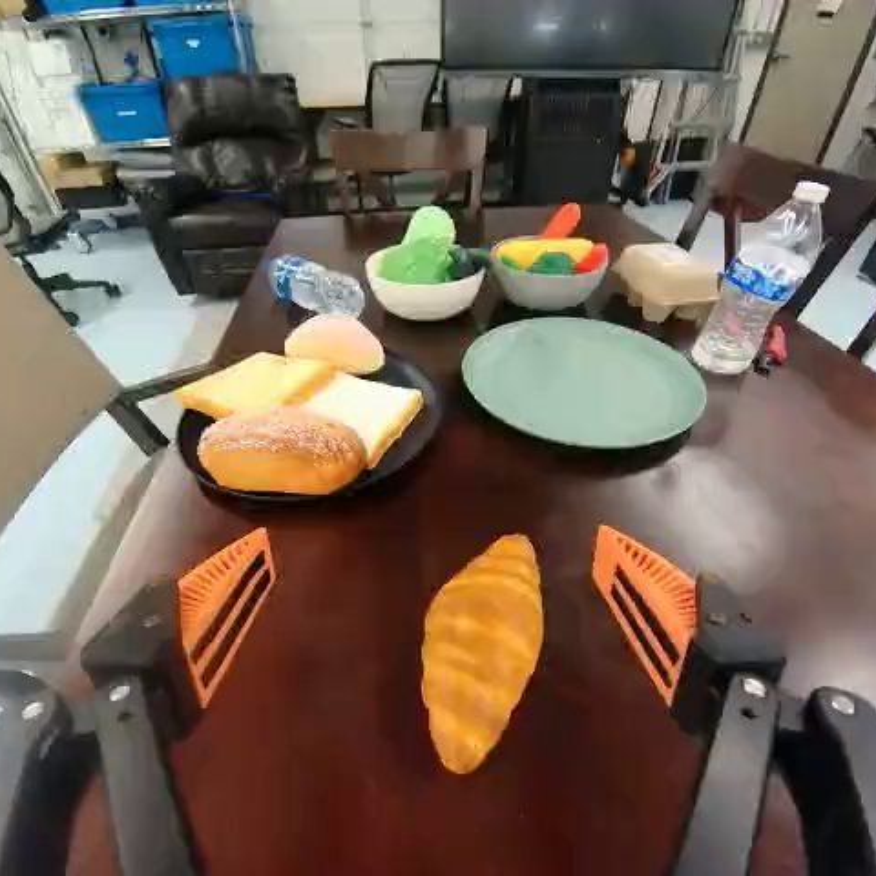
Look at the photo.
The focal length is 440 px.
Find the true width of the golden croissant. Use cm. Tell me briefly. Edge to edge, the golden croissant spans 6.3 centimeters.
How far away does the green plate sit from the point where this was shot? Use cm. Tell me briefly. The z-distance from the camera to the green plate is 48.5 centimeters.
what length is the golden croissant
Use cm. Tell me briefly. The overall length of the golden croissant works out to 11.0 centimeters.
i need the depth for the white bowl @ column 422, row 302
Use cm. Tell me briefly. The white bowl @ column 422, row 302 has a depth from the camera of 56.3 centimeters.
Give the depth of the golden croissant relative to the camera. Use cm. Tell me briefly. The golden croissant has a depth from the camera of 23.9 centimeters.
